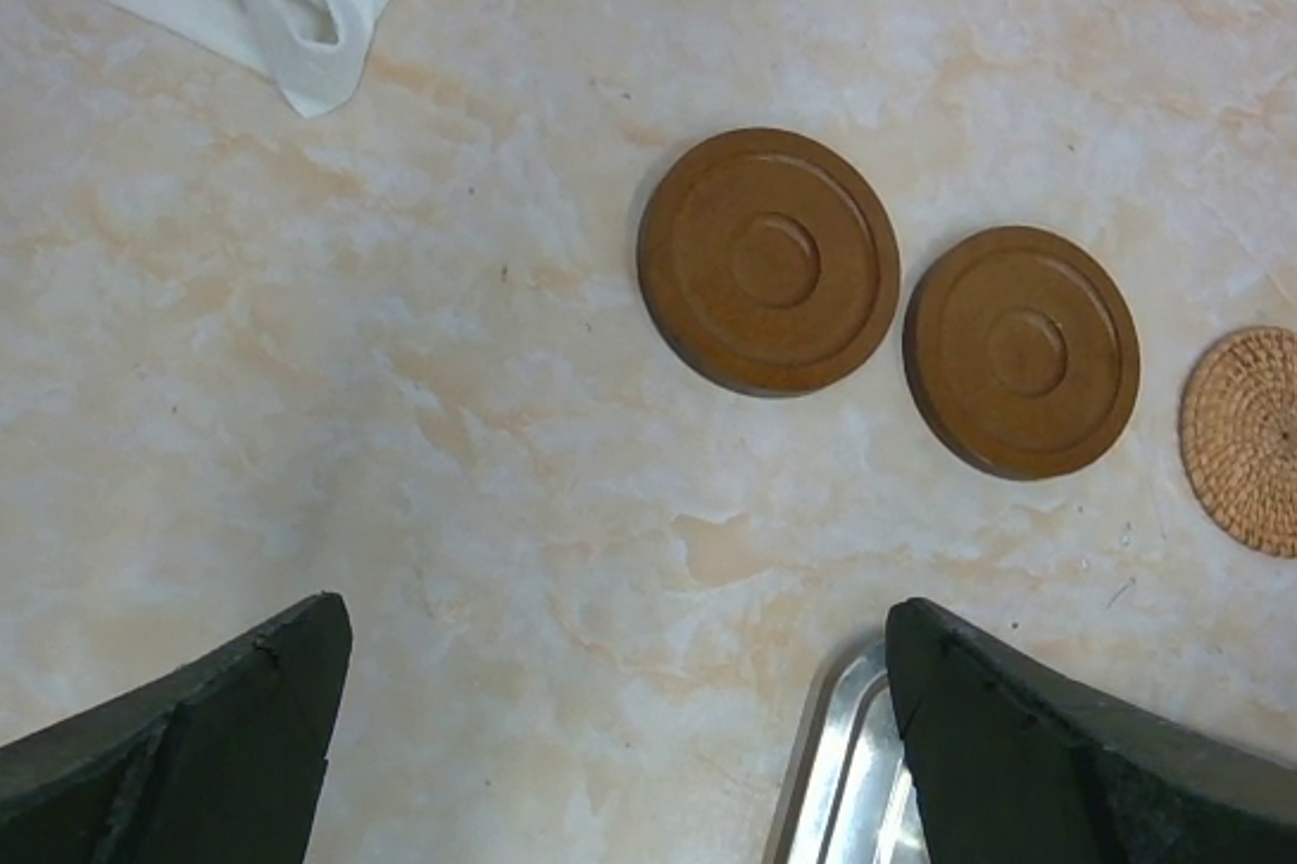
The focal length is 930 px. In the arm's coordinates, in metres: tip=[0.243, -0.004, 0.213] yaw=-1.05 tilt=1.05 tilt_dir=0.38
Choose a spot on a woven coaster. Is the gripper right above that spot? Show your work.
Woven coaster: pixel (1269, 401)
Spot straight below the gripper: (501, 642)
Offset right in the image ≈ 0.352 m
Offset up in the image ≈ 0.108 m
Image right, in the arm's axes = (cos(yaw), sin(yaw)) = (cos(-1.05), sin(-1.05)) = (0.498, -0.867)
Image up, in the arm's axes = (-sin(yaw), cos(yaw)) = (0.867, 0.498)
Move = offset right * image right + offset up * image up = 0.352 * (0.498, -0.867) + 0.108 * (0.867, 0.498) = (0.269, -0.251) m
Target = tip + move = (0.243, -0.004) + (0.269, -0.251) = (0.512, -0.255) m
Length of the move = sqrt(0.269^2 + (-0.251)^2) = 0.368 m
Lined up (within 0.02 m)? 0.368 >= 0.02, so no
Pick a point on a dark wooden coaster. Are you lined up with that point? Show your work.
Dark wooden coaster: pixel (767, 241)
Spot straight below the gripper: (501, 642)
Offset right in the image ≈ 0.103 m
Offset up in the image ≈ 0.159 m
Image right, in the arm's axes = (cos(yaw), sin(yaw)) = (cos(-1.05), sin(-1.05)) = (0.498, -0.867)
Image up, in the arm's axes = (-sin(yaw), cos(yaw)) = (0.867, 0.498)
Move = offset right * image right + offset up * image up = 0.103 * (0.498, -0.867) + 0.159 * (0.867, 0.498) = (0.189, -0.010) m
Target = tip + move = (0.243, -0.004) + (0.189, -0.010) = (0.432, -0.014) m
Length of the move = sqrt(0.189^2 + (-0.010)^2) = 0.189 m
Lined up (within 0.02 m)? 0.189 >= 0.02, so no
